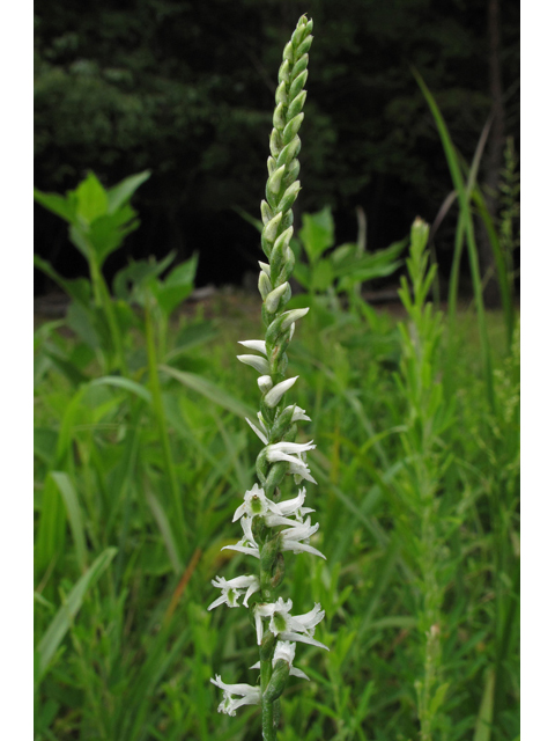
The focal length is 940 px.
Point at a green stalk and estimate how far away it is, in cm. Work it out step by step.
Position in the image: (161, 419)
Opposite edges: (147, 296), (182, 540)
Span in pixels = √((182 - 147)² + (540 - 296)²) = 246 px
Physical span ≈ 9.4 cm
Depth = focal length × physical span / span in pixels = 940 × 9.4 / 246 = 35.9 cm
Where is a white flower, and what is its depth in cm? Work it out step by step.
Position in the image: (288, 622)
Opposite edges: (254, 615), (328, 650)
Span in pixels = √((328 - 254)² + (650 - 615)²) = 82 px
Physical span ≈ 1.4 cm
Depth = focal length × physical span / span in pixels = 940 × 1.4 / 82 = 16.0 cm
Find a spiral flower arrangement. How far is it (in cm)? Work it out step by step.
Position in the image: (278, 426)
Opposite edges: (266, 739), (301, 21)
Span in pixels = √((301 - 266)² + (739 - 21)²) = 719 px
Physical span ≈ 12.6 cm
Depth = focal length × physical span / span in pixels = 940 × 12.6 / 719 = 16.5 cm
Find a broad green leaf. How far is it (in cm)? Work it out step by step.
Position in the image: (69, 611)
Opposite edges: (37, 679), (108, 548)
Span in pixels = √((108 - 37)² + (679 - 548)²) = 149 px
Physical span ≈ 5.1 cm
Depth = focal length × physical span / span in pixels = 940 × 5.1 / 149 = 32.2 cm
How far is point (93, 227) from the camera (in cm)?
49.4
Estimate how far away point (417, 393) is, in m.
0.285
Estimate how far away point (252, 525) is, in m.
0.165
